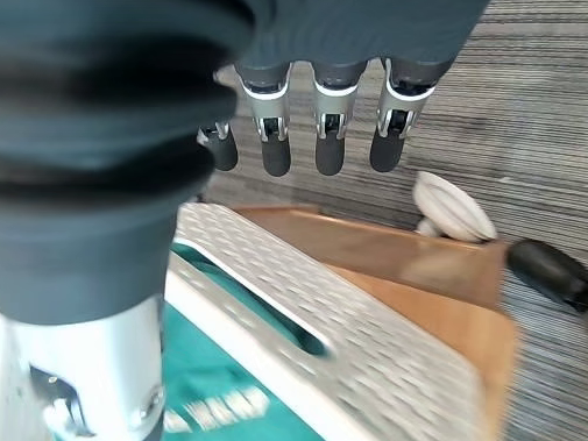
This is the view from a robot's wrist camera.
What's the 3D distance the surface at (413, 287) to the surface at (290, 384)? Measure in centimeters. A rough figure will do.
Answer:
13 centimeters
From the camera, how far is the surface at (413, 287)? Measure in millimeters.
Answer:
Close to 237 millimeters.
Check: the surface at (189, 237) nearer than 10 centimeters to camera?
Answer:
No
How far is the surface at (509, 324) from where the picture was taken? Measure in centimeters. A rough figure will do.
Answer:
20 centimeters, roughly.
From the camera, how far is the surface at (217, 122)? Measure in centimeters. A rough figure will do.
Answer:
That's 7 centimeters.
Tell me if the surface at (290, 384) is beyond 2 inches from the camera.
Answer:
Yes
